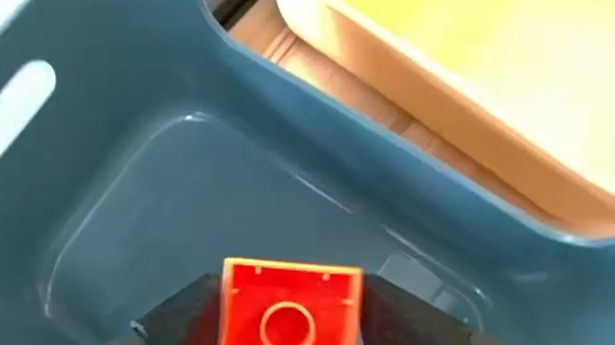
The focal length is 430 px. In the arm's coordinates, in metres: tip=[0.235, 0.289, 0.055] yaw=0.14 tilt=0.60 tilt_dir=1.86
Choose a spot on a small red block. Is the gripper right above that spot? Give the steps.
Small red block: at (289, 301)
Going straight down, the gripper lands at: (296, 295)
Offset right in the image ≈ -0.001 m
Offset up in the image ≈ -0.001 m
Image right, in the arm's axes = (cos(yaw), sin(yaw)) = (cos(0.14), sin(0.14)) = (0.990, 0.140)
Image up, in the arm's axes = (-sin(yaw), cos(yaw)) = (-0.140, 0.990)
Move = offset right × image right + offset up × image up = -0.001 × (0.990, 0.140) + (-0.001) × (-0.140, 0.990) = (-0.001, -0.001) m
New position = tip + move = (0.235, 0.289) + (-0.001, -0.001) = (0.234, 0.288) m
Distance to move = √((-0.001)² + (-0.001)²) = 0.001 m
Lined up (within 0.02 m)? 0.001 < 0.02, so yes
